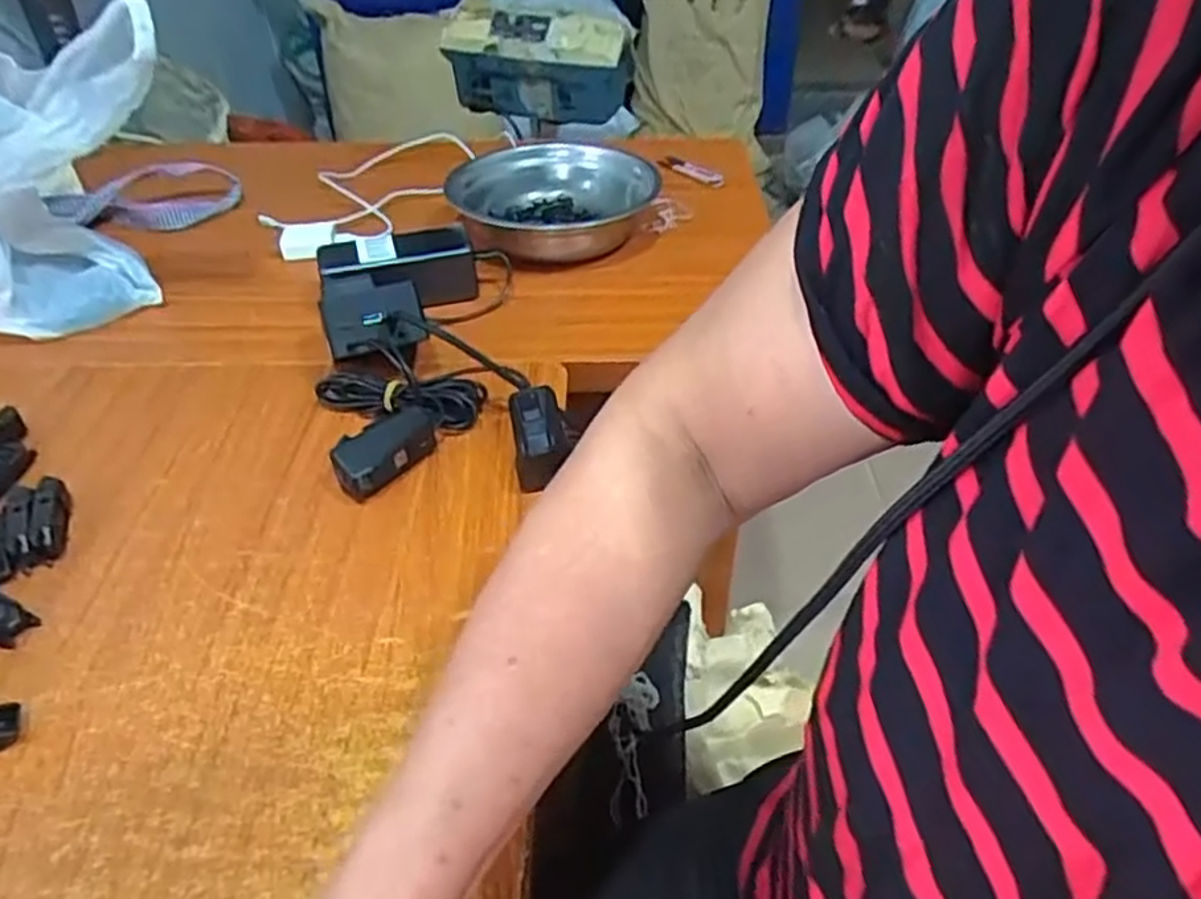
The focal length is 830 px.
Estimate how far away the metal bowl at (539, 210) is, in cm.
78.7
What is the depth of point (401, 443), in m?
0.549
